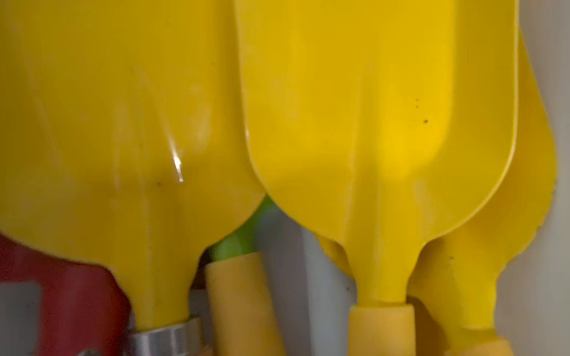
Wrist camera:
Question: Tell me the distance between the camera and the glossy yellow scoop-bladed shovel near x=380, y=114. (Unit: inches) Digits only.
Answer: 3.6

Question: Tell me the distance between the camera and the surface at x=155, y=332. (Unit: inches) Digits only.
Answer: 4.0

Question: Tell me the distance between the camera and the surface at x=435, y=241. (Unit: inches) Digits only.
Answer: 3.5

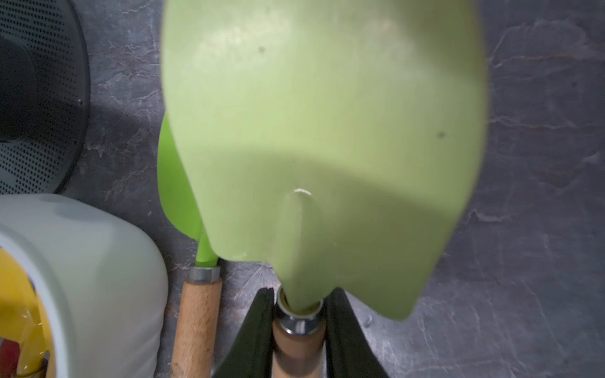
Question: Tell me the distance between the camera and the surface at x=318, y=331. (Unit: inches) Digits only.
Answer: 2.8

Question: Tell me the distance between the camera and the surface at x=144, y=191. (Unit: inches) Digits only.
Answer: 6.2

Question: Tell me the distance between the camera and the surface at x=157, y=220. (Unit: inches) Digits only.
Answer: 6.1

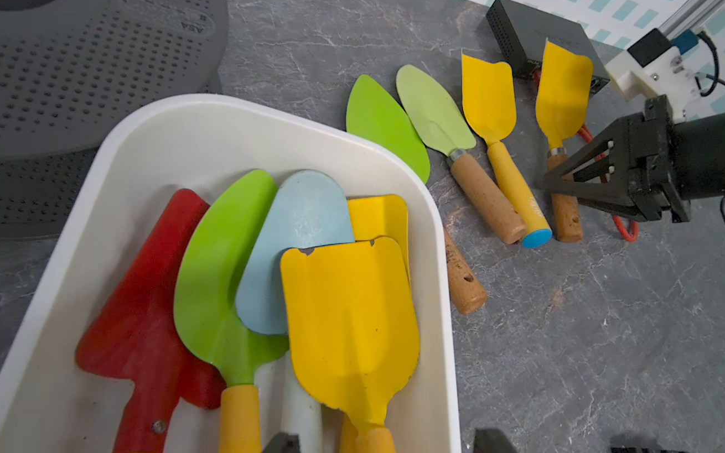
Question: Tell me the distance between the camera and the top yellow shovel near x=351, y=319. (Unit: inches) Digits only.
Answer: 7.6

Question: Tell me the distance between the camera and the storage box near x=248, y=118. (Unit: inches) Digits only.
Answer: 7.6

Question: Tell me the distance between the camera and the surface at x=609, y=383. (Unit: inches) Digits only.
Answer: 11.4

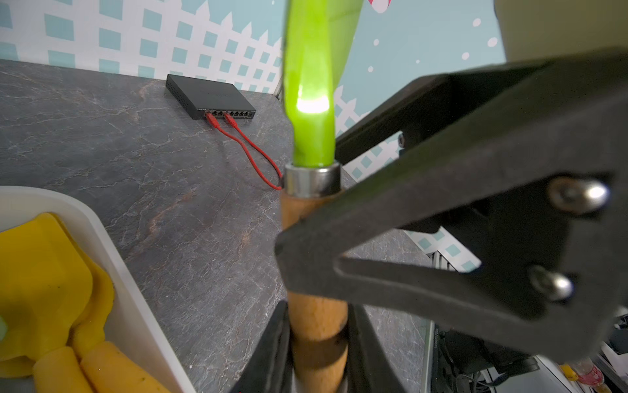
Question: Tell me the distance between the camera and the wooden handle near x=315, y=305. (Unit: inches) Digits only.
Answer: 2.4

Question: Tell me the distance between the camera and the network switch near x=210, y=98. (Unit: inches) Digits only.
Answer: 18.6

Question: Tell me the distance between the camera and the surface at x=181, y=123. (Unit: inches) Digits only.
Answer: 16.0

